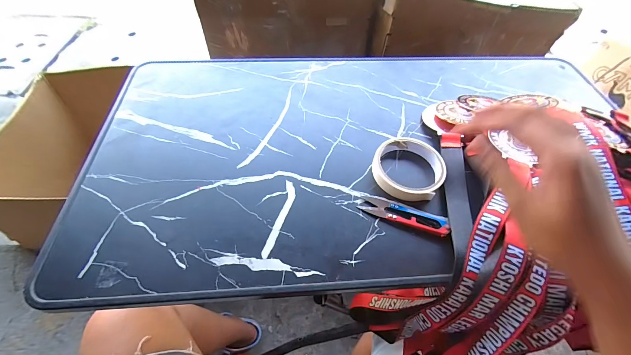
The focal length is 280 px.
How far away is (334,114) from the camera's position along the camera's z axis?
16.73 inches

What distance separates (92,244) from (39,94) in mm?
775

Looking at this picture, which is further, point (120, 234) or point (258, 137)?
point (258, 137)

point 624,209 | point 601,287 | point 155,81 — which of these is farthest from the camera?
point 155,81

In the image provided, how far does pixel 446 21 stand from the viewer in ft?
1.877

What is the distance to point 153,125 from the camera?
396 mm

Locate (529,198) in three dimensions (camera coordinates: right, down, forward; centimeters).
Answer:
(15.0, 1.4, 19.7)

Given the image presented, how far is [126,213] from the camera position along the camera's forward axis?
12.52 inches

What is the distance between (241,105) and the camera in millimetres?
431

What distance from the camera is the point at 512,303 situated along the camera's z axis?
0.922ft

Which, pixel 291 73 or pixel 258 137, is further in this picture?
pixel 291 73

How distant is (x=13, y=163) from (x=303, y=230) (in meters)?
0.780

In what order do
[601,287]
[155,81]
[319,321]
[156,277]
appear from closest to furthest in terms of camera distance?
1. [601,287]
2. [156,277]
3. [155,81]
4. [319,321]

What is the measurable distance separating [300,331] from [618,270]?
0.861 m

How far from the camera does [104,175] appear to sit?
34.5 centimetres

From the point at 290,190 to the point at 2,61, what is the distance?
218.5 cm

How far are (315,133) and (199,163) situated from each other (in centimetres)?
16.0

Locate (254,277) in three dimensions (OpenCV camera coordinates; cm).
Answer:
(-6.1, 10.0, 28.3)

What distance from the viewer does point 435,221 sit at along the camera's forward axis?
1.060 ft

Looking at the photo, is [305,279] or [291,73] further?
[291,73]

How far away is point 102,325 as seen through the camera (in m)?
0.448

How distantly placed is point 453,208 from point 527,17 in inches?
21.10

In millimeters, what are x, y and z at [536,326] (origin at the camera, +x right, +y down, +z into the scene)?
(223, 150, 283)
